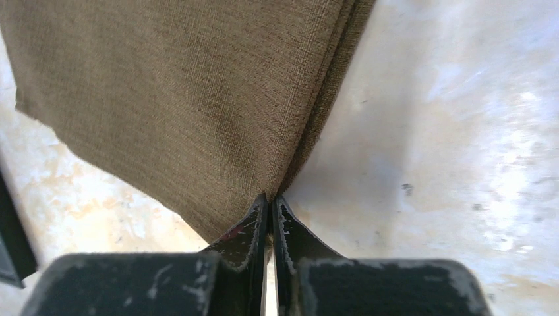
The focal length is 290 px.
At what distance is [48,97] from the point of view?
0.201 m

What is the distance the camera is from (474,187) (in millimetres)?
110

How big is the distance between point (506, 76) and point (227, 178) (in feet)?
0.421

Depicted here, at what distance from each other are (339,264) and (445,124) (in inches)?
3.84

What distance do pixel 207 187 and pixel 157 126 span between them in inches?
1.97

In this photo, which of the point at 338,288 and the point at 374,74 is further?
the point at 374,74

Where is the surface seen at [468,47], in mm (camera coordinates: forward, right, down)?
(99, 66, -40)

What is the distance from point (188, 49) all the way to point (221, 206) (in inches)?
3.41

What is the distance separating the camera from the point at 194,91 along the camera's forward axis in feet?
0.492

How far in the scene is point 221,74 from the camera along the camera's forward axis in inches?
5.61

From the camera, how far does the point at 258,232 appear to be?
92mm

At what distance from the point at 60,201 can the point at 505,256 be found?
0.326m

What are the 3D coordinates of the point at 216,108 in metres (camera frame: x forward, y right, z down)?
(0.148, -0.033, -0.027)

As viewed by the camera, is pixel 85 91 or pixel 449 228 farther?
pixel 85 91

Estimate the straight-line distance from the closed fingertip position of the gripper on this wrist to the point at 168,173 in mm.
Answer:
73

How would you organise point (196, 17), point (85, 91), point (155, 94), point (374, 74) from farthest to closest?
1. point (85, 91)
2. point (155, 94)
3. point (196, 17)
4. point (374, 74)

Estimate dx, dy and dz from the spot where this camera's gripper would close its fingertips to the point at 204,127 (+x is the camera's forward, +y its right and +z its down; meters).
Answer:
(0.005, -0.037, -0.038)

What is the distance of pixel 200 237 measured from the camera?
18.7 cm

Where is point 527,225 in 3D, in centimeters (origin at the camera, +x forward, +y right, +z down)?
(10.5, 9.2, 2.4)

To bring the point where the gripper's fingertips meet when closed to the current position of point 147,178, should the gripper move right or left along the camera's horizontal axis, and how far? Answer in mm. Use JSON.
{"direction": "left", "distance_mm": 84}

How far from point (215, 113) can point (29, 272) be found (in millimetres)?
328

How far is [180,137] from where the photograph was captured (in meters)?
0.166

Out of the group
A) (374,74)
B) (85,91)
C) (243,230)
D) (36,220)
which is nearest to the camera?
(243,230)

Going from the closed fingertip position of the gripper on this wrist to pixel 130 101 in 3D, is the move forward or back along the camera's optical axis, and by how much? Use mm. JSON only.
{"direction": "forward", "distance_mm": 29}

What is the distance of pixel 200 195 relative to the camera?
0.557 feet

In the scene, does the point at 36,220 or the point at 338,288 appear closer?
the point at 338,288

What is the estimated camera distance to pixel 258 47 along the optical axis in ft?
0.424
